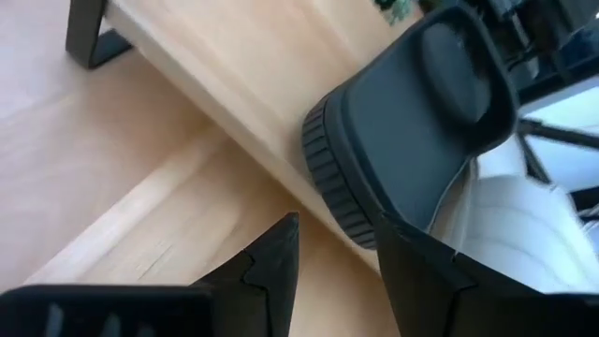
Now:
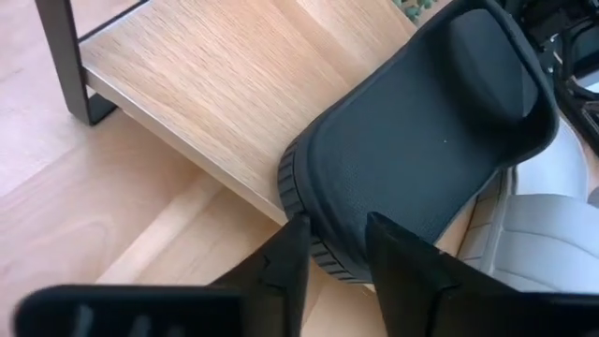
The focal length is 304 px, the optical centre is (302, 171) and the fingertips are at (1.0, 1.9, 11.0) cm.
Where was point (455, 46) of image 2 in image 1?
[425, 54]
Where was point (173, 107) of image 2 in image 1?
[191, 50]
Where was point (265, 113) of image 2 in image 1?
[276, 77]
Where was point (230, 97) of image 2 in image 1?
[244, 55]
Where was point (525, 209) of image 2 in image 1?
[489, 189]
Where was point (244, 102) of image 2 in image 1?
[257, 62]
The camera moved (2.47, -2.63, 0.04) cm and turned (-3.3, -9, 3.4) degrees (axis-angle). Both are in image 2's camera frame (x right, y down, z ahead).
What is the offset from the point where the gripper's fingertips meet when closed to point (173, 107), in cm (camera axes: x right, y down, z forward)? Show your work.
Same point in image 1: (191, 50)
Lens distortion: small
With the camera's turn undone = (191, 50) rotated by (3.3, 9, -3.4) degrees = (233, 41)
Shift in y = 41 − 107 = -66 px
Pixels from centre = 41 − 171 = -130 px
Depth = (focal length × move down − pixels from centre × move ahead) / shift = (304 × (-2.63) − (-130) × 0.04) / (-66) = (-799.52 − (-5.2)) / (-66) = -794.32 / (-66) = 12.0 cm
Right of the camera = (x − centre x) × depth / focal length = (173 − 302) × 12.0 / 304 = -5.1 cm
Down from the camera = (y − centre y) × depth / focal length = (107 − 171) × 12.0 / 304 = -2.5 cm
Offset = (right, down, depth) − fingertips = (-5.1, -2.5, 12.0) − (1.0, 1.9, 11.0) = (-6.1, -4.4, 1.0) cm
Between the fingers? no
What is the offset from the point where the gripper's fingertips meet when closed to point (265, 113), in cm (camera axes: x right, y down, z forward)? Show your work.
Same point in image 1: (276, 77)
Lens distortion: small
With the camera's turn undone = (276, 77) rotated by (3.3, 9, -3.4) degrees = (318, 58)
Shift in y = 58 − 113 = -55 px
Pixels from centre = 58 − 171 = -113 px
Depth = (focal length × move down − pixels from centre × move ahead) / shift = (304 × (-2.63) − (-113) × 0.04) / (-55) = (-799.52 − (-4.52)) / (-55) = -795 / (-55) = 14.5 cm
Right of the camera = (x − centre x) × depth / focal length = (265 − 302) × 14.5 / 304 = -1.8 cm
Down from the camera = (y − centre y) × depth / focal length = (113 − 171) × 14.5 / 304 = -2.8 cm
Offset = (right, down, depth) − fingertips = (-1.8, -2.8, 14.5) − (1.0, 1.9, 11.0) = (-2.8, -4.7, 3.5) cm
Between the fingers? no
